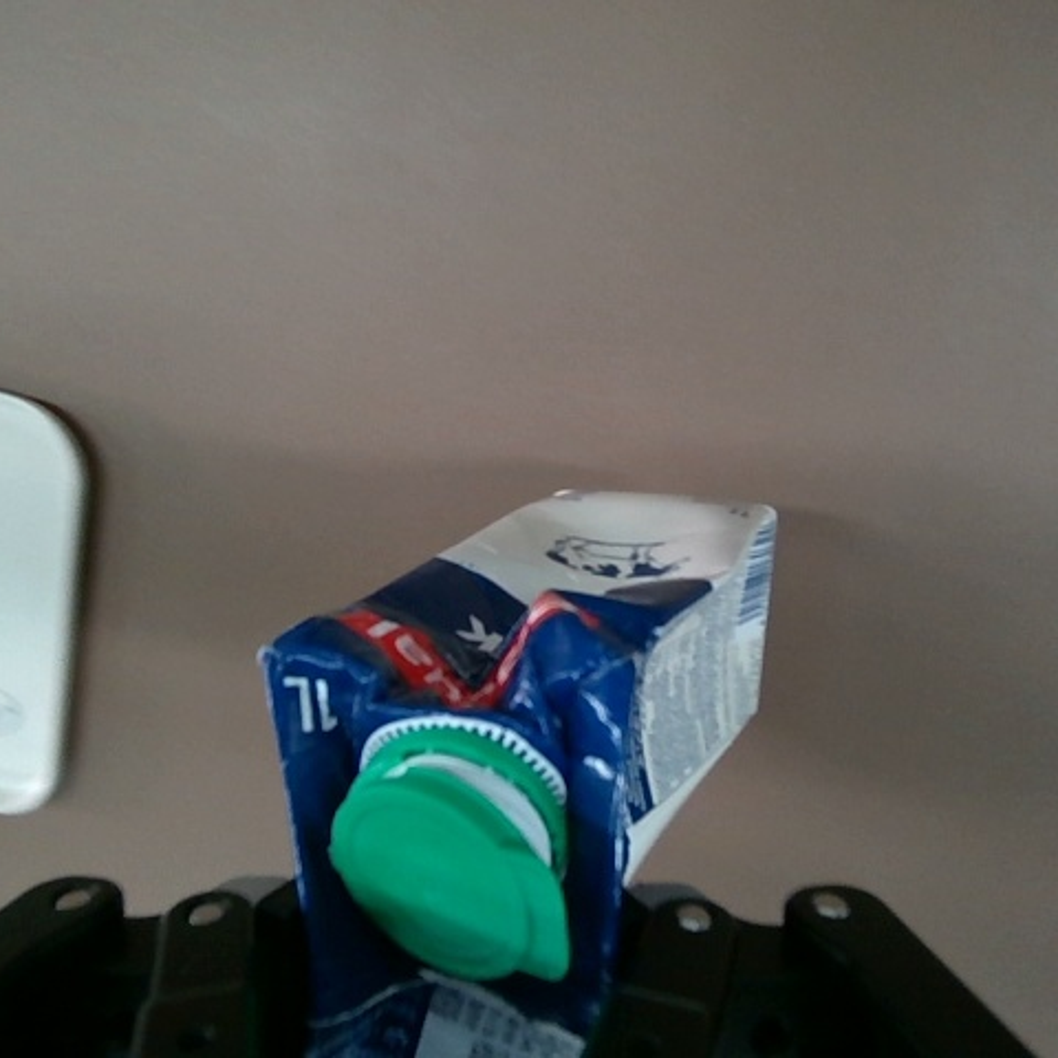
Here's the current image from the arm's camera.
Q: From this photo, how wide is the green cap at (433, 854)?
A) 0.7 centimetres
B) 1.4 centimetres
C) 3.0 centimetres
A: C) 3.0 centimetres
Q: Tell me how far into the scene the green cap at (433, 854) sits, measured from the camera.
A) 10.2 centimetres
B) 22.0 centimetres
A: A) 10.2 centimetres
